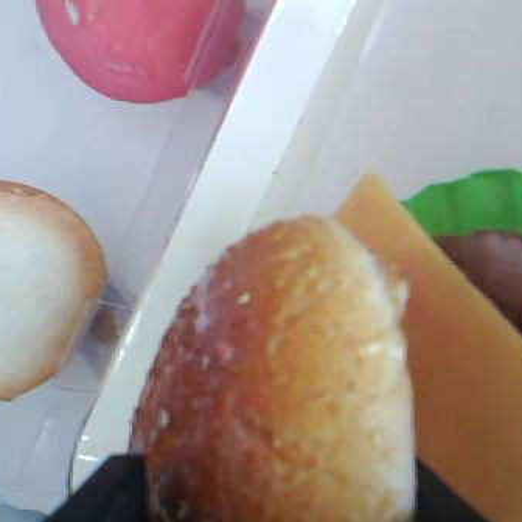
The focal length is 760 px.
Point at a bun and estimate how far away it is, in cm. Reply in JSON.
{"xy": [275, 431], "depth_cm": 10.0}
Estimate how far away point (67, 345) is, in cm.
34.0
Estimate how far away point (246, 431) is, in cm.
10.2
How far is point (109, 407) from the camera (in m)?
0.294
